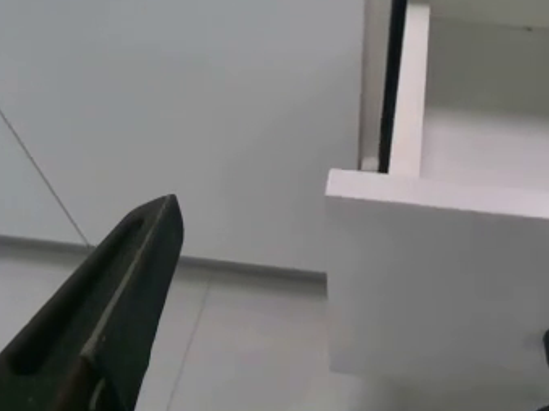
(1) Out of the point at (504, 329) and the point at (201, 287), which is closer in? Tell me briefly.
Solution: Going with the point at (504, 329).
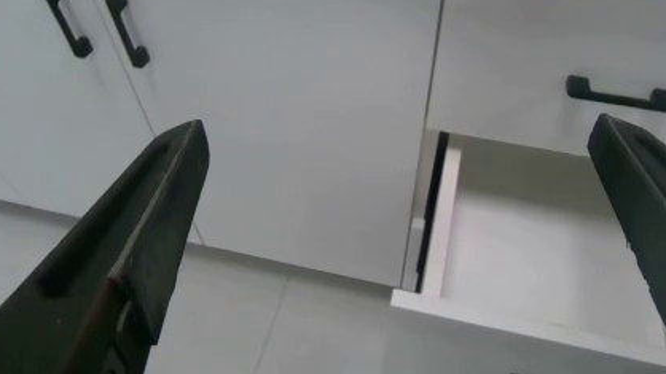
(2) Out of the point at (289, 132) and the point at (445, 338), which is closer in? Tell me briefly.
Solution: Going with the point at (445, 338).
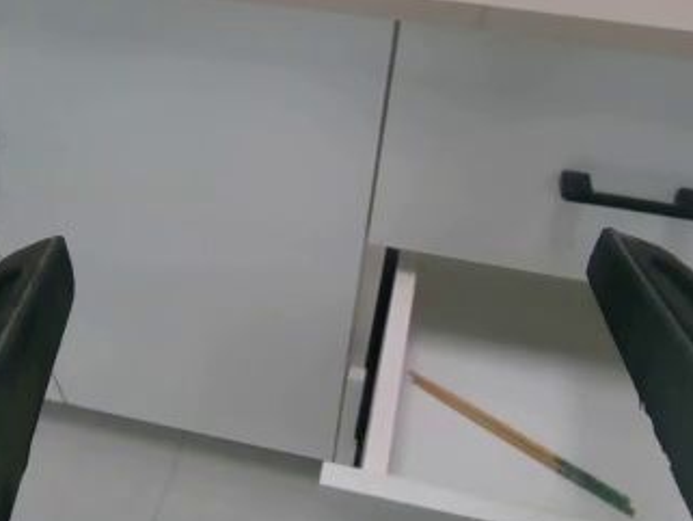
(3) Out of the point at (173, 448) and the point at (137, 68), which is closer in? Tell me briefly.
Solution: Going with the point at (137, 68).
